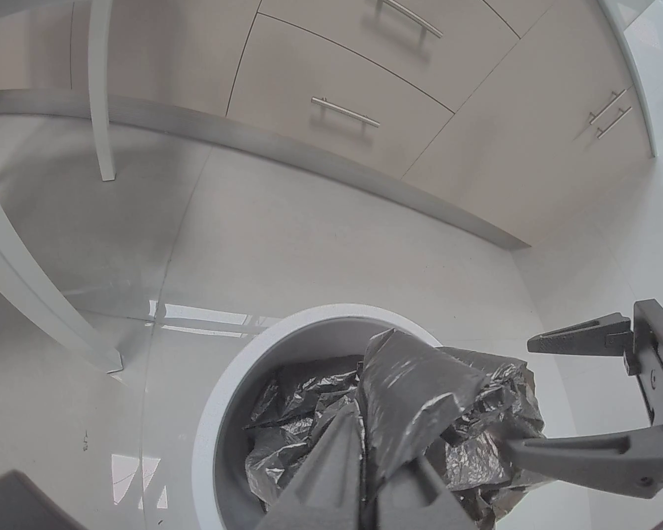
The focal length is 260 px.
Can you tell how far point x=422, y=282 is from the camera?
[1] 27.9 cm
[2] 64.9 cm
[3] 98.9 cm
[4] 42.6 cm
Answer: [2]
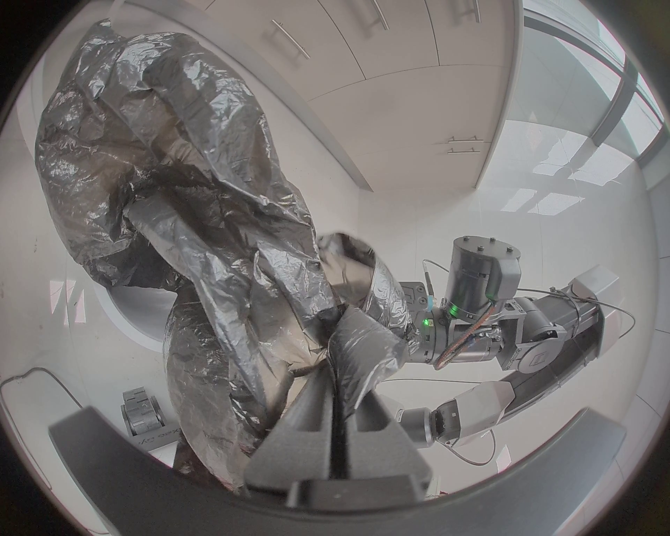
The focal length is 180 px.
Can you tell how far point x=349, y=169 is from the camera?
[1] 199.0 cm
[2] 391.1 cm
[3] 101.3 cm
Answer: [3]
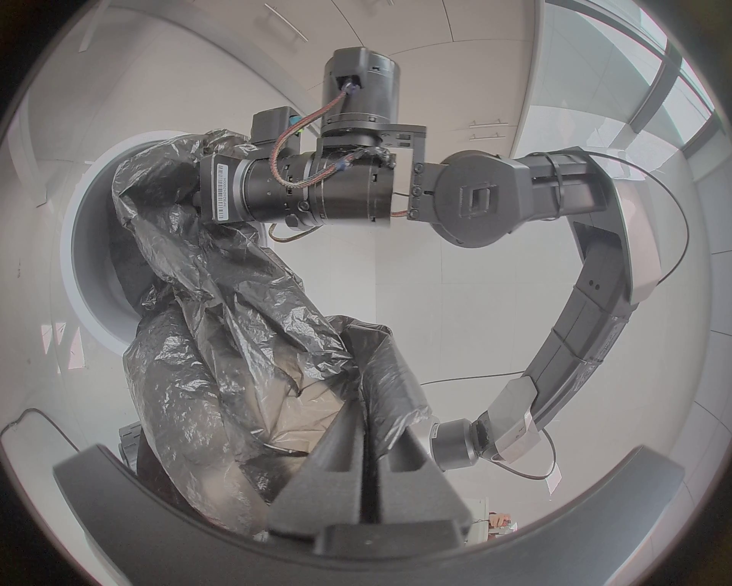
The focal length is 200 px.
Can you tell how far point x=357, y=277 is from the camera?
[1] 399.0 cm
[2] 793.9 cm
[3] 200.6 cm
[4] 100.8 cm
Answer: [4]
